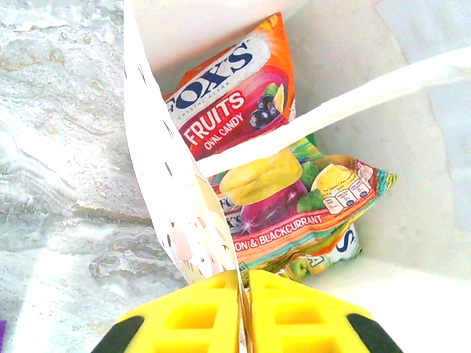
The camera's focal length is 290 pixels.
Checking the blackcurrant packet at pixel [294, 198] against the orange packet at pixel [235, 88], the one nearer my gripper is the blackcurrant packet.
